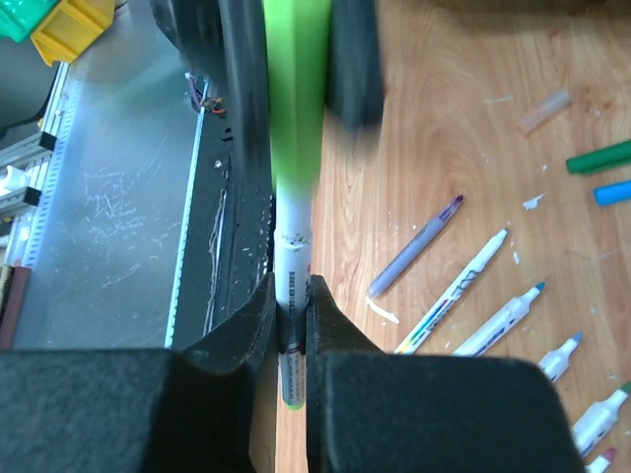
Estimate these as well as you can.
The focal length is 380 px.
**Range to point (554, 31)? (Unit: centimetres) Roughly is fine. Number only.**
30

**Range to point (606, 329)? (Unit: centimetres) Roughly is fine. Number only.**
23

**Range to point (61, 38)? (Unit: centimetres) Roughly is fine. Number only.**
72

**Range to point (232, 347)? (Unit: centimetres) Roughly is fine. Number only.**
8

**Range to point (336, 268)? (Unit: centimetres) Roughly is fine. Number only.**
34

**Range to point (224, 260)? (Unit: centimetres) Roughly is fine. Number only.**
41

